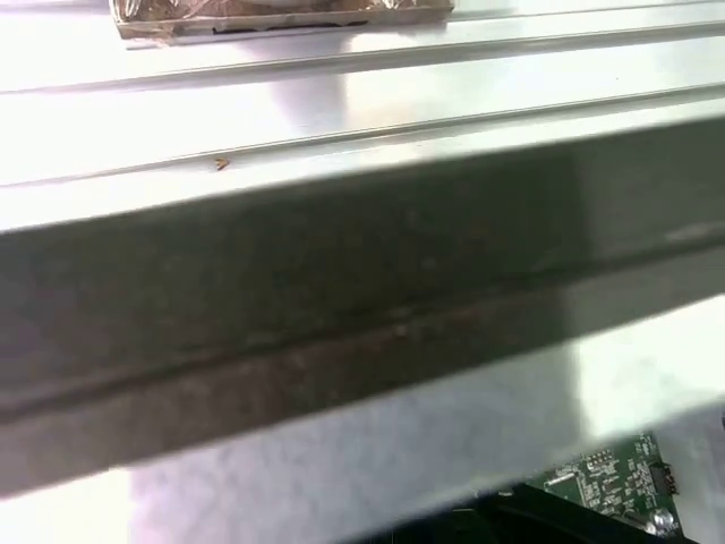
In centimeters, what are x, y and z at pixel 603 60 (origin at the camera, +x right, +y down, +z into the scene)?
(14.1, -12.5, 25.8)

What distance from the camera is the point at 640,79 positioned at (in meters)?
0.262

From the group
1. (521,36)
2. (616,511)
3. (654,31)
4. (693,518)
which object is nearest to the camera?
(616,511)

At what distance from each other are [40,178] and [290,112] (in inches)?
4.32

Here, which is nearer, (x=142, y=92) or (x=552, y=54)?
(x=142, y=92)

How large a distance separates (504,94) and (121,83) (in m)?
0.189

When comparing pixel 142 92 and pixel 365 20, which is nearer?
pixel 142 92

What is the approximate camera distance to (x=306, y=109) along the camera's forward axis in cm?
21.5

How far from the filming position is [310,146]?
214mm

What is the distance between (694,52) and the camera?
0.274 m

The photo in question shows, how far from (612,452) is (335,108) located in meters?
0.200

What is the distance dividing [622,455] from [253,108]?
0.226 m

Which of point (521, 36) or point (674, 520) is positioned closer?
point (674, 520)

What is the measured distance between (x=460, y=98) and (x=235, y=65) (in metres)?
0.114

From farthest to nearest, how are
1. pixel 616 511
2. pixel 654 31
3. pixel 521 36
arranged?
pixel 654 31, pixel 521 36, pixel 616 511

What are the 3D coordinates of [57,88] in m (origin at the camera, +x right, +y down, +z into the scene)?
(-0.130, -0.081, 0.191)

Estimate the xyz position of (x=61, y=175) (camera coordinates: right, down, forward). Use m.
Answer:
(-0.125, -0.043, 0.186)

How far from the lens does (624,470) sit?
0.628 ft

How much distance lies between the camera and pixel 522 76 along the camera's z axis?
0.802 feet

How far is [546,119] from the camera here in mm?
246

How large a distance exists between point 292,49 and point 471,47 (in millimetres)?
96

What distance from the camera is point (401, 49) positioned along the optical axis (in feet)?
0.746

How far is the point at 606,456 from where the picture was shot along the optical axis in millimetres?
191
